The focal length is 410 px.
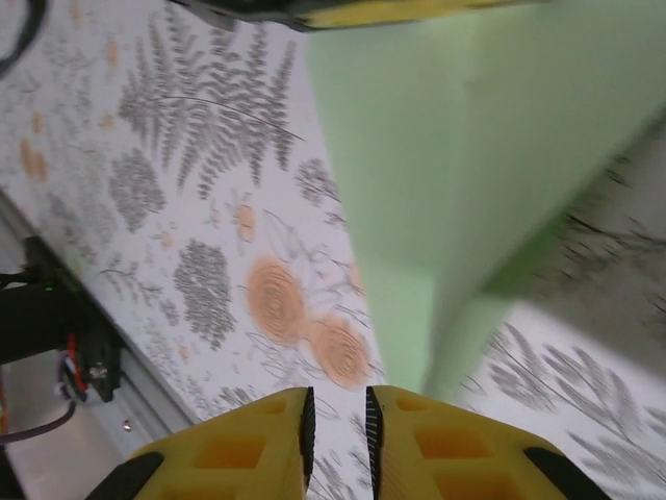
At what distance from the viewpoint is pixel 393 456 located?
0.062m

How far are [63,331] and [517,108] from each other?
39.2cm

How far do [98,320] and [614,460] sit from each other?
0.344 metres

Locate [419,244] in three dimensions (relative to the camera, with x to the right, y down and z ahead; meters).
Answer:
(0.028, -0.002, 0.137)

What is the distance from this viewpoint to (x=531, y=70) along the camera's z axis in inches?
4.21

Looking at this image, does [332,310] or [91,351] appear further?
[91,351]

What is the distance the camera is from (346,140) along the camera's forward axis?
149mm

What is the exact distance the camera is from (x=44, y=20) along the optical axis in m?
0.309

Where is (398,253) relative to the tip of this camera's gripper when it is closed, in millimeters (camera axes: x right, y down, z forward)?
(21, -34, 50)

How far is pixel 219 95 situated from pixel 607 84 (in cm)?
15.6

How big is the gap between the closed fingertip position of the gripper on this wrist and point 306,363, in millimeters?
93

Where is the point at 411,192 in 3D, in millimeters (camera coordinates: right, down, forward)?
(25, -19, 135)

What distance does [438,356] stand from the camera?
14.0 centimetres

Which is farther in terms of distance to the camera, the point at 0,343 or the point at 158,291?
the point at 0,343

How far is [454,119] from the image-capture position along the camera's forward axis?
0.122 metres

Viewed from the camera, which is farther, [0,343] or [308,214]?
[0,343]

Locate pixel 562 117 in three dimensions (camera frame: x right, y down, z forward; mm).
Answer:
(59, -34, 104)

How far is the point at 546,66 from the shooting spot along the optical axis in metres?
0.104

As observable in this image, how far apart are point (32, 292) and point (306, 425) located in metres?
0.372

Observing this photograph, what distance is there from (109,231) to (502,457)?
12.11 inches

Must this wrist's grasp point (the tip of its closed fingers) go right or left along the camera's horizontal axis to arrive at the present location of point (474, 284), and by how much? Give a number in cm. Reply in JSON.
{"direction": "right", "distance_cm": 4.2}

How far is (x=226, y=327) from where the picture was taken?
22.0 centimetres

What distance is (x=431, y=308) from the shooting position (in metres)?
0.138

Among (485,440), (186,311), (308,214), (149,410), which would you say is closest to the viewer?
(485,440)

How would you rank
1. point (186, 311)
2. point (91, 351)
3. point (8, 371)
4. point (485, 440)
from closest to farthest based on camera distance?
point (485, 440) → point (186, 311) → point (91, 351) → point (8, 371)

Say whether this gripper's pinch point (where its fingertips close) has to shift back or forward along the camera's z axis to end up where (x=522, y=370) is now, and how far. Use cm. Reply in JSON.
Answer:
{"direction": "forward", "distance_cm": 2.9}

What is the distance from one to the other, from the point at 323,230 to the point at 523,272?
7.7 centimetres
